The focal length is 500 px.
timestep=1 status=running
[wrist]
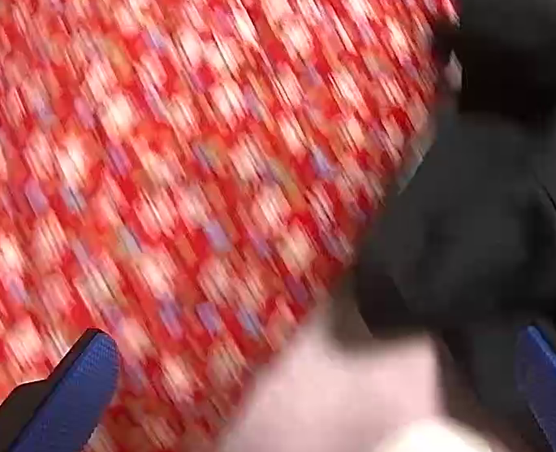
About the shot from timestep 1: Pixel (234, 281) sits 18.2 cm from the camera.
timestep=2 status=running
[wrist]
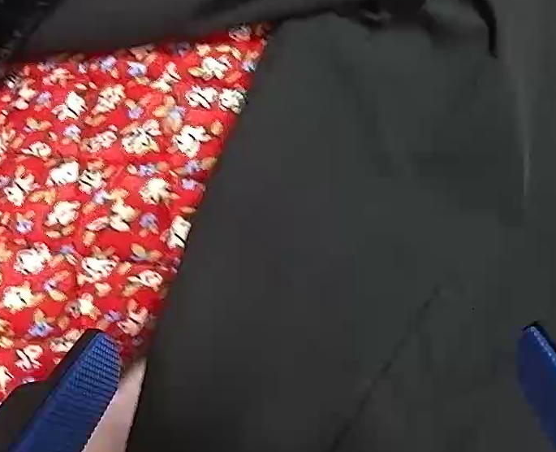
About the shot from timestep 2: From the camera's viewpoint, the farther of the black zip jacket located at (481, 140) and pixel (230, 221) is the black zip jacket located at (481, 140).
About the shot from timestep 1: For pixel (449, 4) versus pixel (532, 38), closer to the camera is pixel (532, 38).
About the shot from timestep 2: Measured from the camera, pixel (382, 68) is 23.8 cm away.
